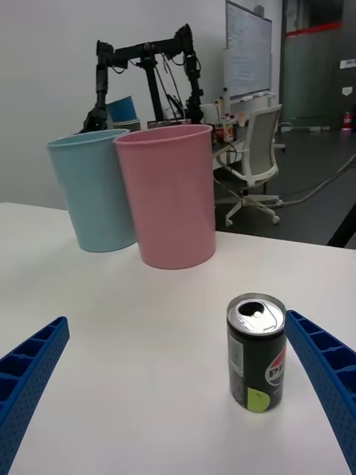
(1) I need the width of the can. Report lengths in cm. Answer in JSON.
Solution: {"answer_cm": 5.0}
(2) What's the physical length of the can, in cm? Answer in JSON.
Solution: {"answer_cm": 11.3}
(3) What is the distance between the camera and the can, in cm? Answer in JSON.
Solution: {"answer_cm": 23.6}
